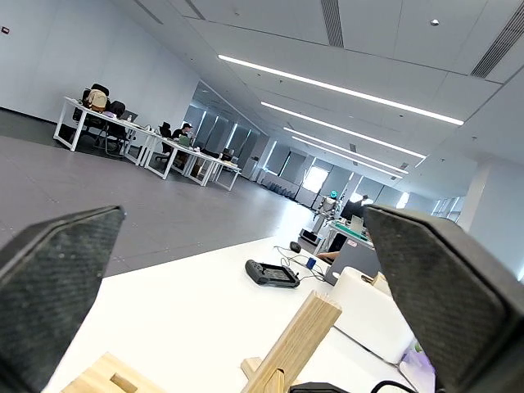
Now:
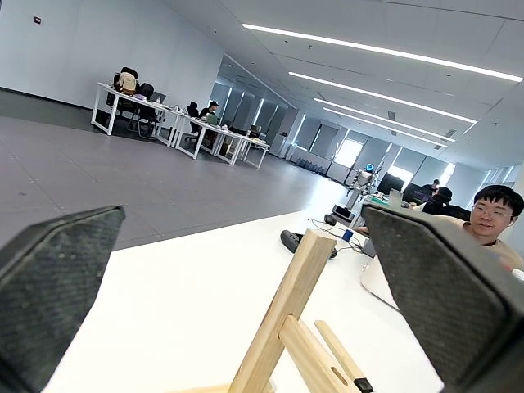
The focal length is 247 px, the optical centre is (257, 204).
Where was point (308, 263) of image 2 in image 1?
moved
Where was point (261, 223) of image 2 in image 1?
[227, 252]
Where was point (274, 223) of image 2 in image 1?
[241, 252]
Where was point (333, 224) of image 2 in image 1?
[298, 252]
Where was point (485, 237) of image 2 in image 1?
hidden
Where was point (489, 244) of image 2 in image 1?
hidden
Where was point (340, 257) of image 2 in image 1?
[302, 286]
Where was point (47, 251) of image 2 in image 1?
on the gripper
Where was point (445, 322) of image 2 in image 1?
on the gripper
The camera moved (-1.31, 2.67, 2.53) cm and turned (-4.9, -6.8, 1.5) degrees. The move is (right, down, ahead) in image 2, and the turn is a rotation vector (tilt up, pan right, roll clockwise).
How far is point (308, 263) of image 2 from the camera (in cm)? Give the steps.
Match in image 1: it moved, so can't triangulate
Depth by eye ≈ 22.1 cm
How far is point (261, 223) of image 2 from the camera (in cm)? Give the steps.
Match in image 1: (227, 252)
Lens distortion: small
Without the rotation = (227, 252) rotated by (4.9, 6.8, -1.5) degrees = (258, 230)
Disparity in y = 230 - 223 = 7 px, too small to triangulate
Depth by eye ≈ 89.1 cm
